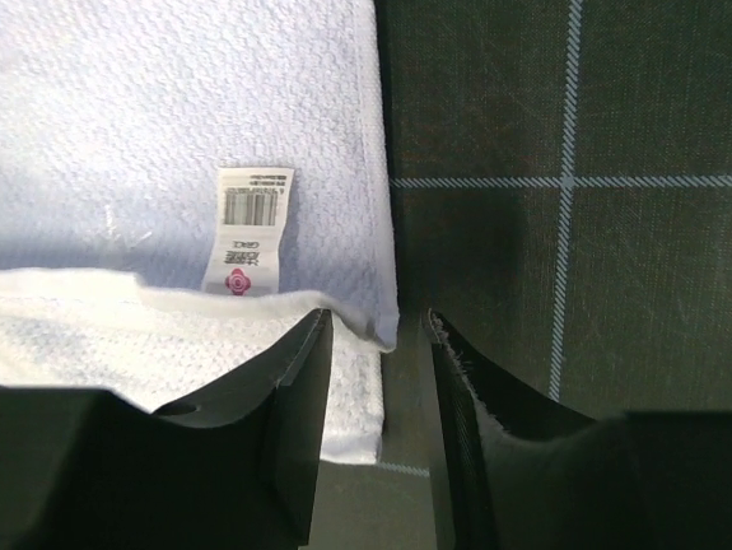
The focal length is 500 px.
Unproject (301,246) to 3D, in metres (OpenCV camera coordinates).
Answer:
(-0.023, -0.010, 0.178)

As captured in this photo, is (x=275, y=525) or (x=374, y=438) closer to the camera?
(x=275, y=525)

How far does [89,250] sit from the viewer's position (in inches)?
8.21

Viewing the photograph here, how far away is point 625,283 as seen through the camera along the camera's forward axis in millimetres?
146

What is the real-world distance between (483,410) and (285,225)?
4.60 inches

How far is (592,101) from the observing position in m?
0.14

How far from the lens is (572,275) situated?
0.495 ft

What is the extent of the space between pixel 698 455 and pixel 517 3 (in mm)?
140

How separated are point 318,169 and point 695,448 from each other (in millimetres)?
148

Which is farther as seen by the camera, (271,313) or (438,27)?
(271,313)

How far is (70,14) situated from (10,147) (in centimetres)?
6.3

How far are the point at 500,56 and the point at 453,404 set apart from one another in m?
0.10

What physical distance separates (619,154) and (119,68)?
0.569 ft

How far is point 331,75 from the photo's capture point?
0.16 meters

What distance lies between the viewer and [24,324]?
0.722 ft

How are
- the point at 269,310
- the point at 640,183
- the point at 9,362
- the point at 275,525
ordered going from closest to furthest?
1. the point at 275,525
2. the point at 640,183
3. the point at 269,310
4. the point at 9,362

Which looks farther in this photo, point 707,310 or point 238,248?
point 238,248

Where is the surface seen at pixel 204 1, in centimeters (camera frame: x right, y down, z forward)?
(-5.4, -9.1, 16.5)

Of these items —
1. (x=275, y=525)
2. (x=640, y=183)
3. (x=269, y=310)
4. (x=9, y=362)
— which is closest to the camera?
(x=275, y=525)

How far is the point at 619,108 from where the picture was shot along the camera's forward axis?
5.31 inches

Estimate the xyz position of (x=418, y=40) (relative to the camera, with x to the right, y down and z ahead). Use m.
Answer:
(0.016, -0.072, 0.150)

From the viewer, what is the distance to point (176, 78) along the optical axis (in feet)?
0.57

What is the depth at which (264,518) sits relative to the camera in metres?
0.07
